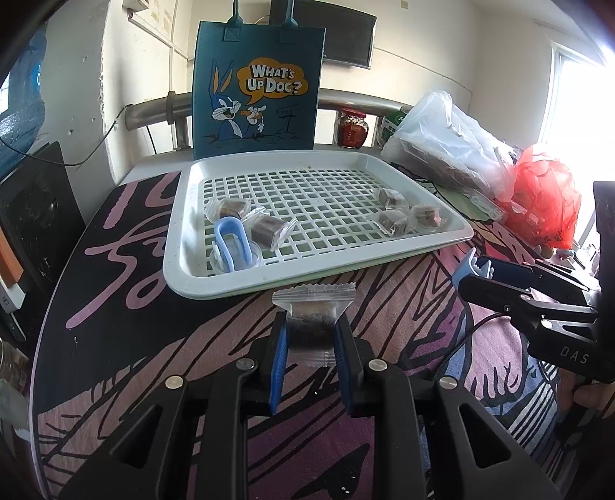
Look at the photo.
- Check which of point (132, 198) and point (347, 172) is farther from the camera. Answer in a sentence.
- My answer is point (347, 172).
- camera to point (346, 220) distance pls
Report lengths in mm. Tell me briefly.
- Close to 250 mm.
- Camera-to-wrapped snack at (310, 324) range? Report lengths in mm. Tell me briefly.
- Roughly 106 mm.
